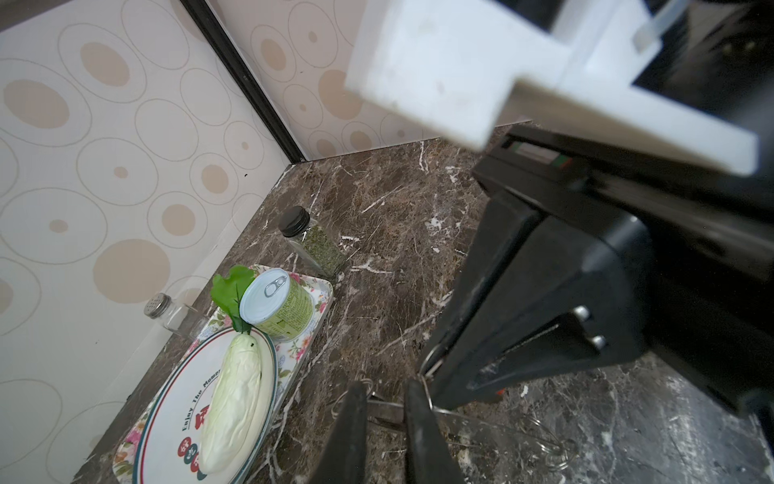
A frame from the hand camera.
distance camera to the spice jar at column 313, row 245: 37.4 cm
left/right shift for the spice jar at column 313, row 245: left 9.8 cm
